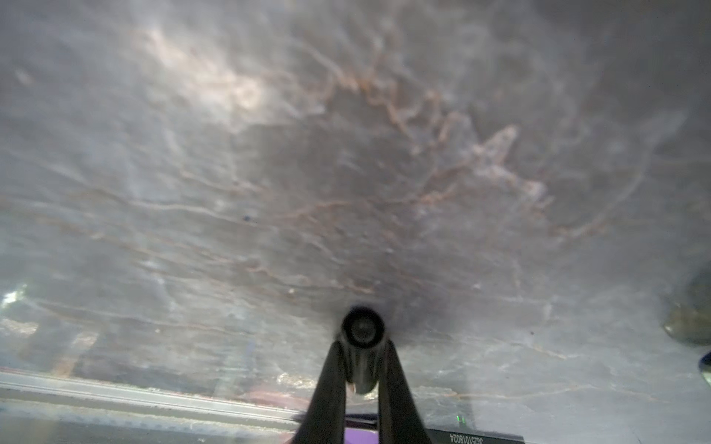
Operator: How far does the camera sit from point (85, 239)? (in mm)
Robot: 58 millimetres
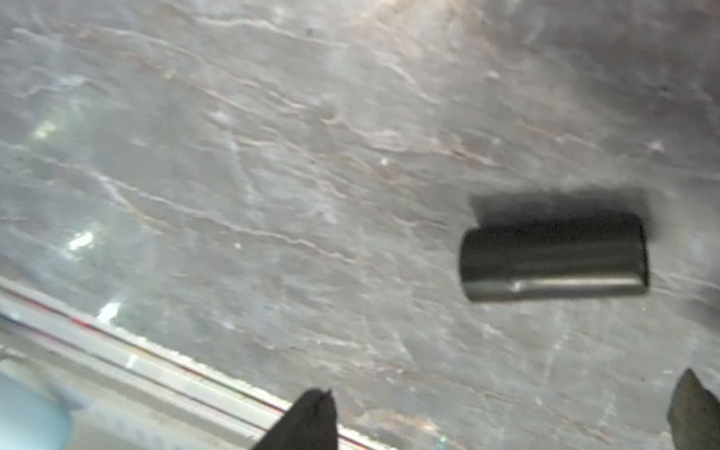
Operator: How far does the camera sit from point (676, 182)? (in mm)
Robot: 74 millimetres
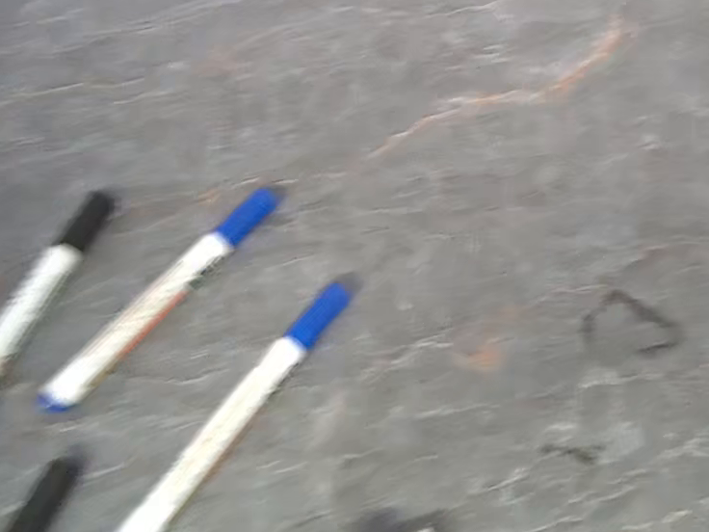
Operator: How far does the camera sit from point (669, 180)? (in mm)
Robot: 321 millimetres
